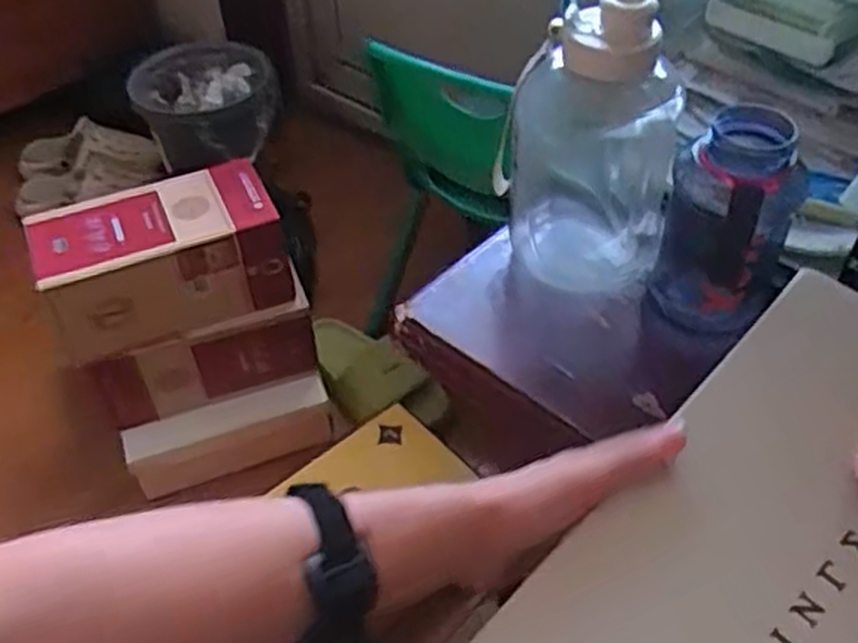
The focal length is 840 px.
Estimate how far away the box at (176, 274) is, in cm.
105.1
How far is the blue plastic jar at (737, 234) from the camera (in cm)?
62.4
